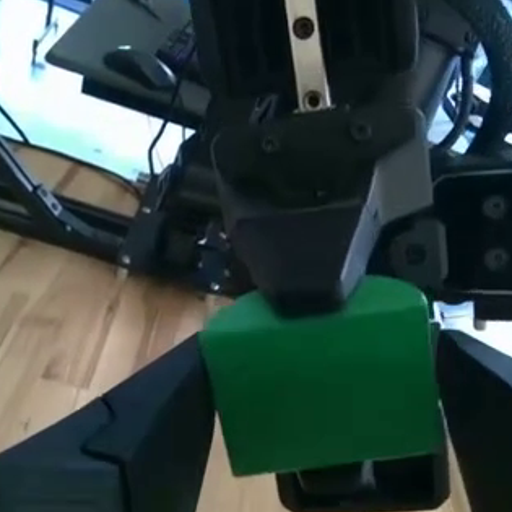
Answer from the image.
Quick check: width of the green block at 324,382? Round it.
0.04 meters wide.
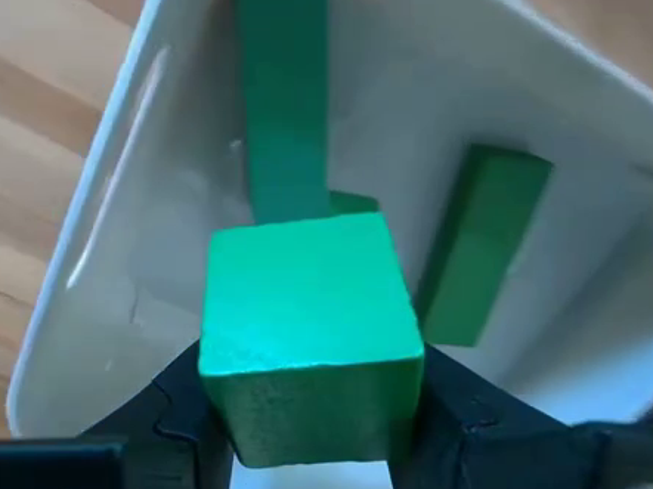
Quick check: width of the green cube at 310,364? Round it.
0.03 meters wide.
